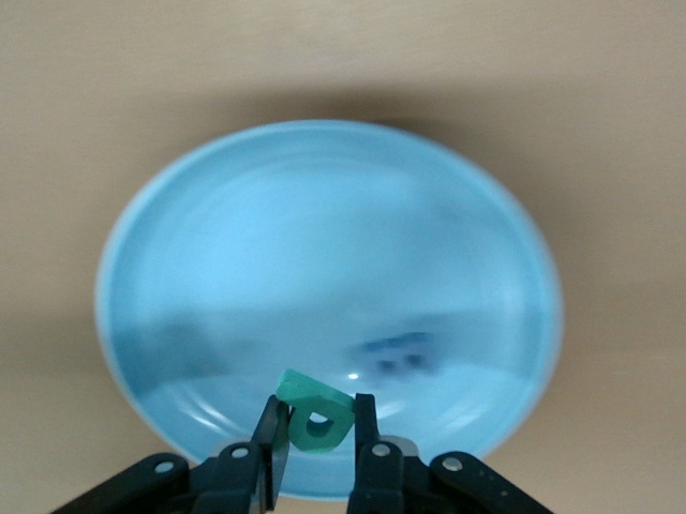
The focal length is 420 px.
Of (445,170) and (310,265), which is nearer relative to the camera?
(445,170)

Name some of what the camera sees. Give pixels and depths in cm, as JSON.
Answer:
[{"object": "blue plate", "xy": [323, 214], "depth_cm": 17.7}]

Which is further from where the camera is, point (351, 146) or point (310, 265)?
point (310, 265)

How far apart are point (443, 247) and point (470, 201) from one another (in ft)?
0.086

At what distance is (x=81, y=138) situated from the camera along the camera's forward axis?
0.561 ft

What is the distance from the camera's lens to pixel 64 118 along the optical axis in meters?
0.167

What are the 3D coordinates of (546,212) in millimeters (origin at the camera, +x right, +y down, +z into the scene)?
(87, -21, 180)

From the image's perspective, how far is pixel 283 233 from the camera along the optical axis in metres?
0.181

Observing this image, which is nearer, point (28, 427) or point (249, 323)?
point (249, 323)

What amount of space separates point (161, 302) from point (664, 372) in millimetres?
255

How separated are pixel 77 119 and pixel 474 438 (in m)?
0.231

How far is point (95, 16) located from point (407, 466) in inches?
7.40

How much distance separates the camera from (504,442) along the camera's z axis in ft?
0.785

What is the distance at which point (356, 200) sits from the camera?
0.567 feet

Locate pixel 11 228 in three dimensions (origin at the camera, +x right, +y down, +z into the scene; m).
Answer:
(-0.153, -0.015, 0.188)

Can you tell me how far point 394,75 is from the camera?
158 mm

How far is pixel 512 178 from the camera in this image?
17.4 centimetres

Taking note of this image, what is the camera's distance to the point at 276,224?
7.06 inches
